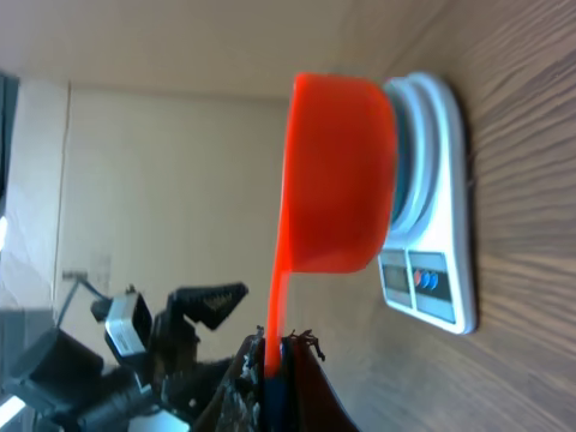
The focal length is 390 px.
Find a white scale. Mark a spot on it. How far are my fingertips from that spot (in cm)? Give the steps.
Where the fingertips would meet: at (285, 357), depth ≈ 9.5 cm
White scale: at (424, 258), depth ≈ 33.0 cm
Ahead = object depth − fingertip depth = 33.0 − 9.5 = 23.5 cm
Right of the fingertips ≈ 11.8 cm
Down from the fingertips ≈ 0.3 cm
Total distance = √(ahead² + right² + down²) = √(23.5² + 11.8² + 0.3²) = 26.3 cm
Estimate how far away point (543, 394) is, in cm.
22.8
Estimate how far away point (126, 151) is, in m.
1.083
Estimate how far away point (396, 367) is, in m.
0.437
